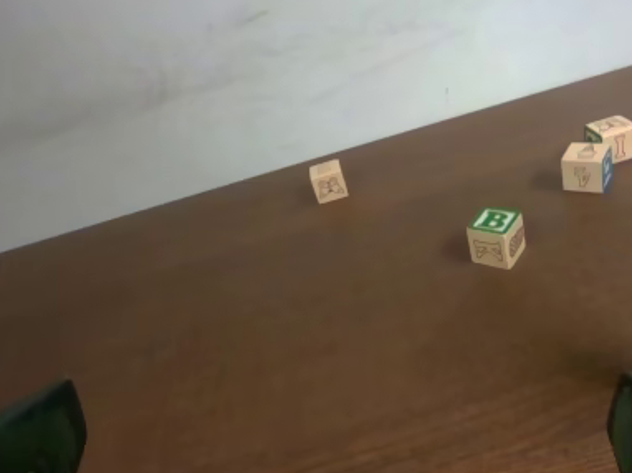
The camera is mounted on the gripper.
<question>Does the butterfly block @ (498, 229) lie on the left-hand or right-hand side of the gripper?</question>
<answer>right</answer>
<question>How far ahead of your fingertips is the butterfly block @ (498, 229), counting only the way the gripper faces? Roughly is fine.</question>
<answer>26 centimetres</answer>
